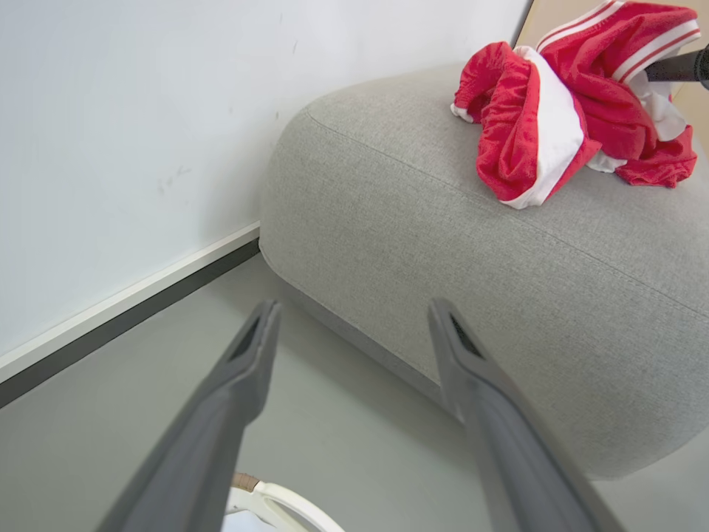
Operator: Quick one: how much further out is the surface at [264, 212] than the plain white wall located at [58, 148]? Answer in a sentence.
Robot: Subtracting the depth of the plain white wall located at [58, 148] from that of the surface at [264, 212] gives 15.1 centimeters.
Operator: Along the viewing direction, how far away is the surface at [74, 241]? Answer in a sentence.
Robot: The surface at [74, 241] sits 39.7 centimeters from the camera.
Operator: How far is the surface at [86, 292] from where the picture was taken? Answer in a sentence.
Robot: The surface at [86, 292] is at a depth of 44.0 centimeters.
Operator: Compare the surface at [170, 406] with the surface at [459, 223]: which one is closer to the camera? Answer in a sentence.
Robot: Comparing the surface at [170, 406] and the surface at [459, 223], the smaller distance from the camera belongs to the surface at [459, 223].
Operator: Distance of the surface at [370, 162] from the lens? Answer in a sentence.
Robot: The camera's distance to the surface at [370, 162] comes out to 38.9 centimeters.
Operator: Quick check: how far is the surface at [365, 148] from the plain white wall located at [58, 148]? Answer in a sentence.
Robot: The vector from the surface at [365, 148] to the plain white wall located at [58, 148] has a length of 30.7 centimeters.
Operator: In this picture, how far from the camera is the surface at [365, 148]? Answer in a sentence.
Robot: The scene depth at the surface at [365, 148] is 39.4 centimeters.
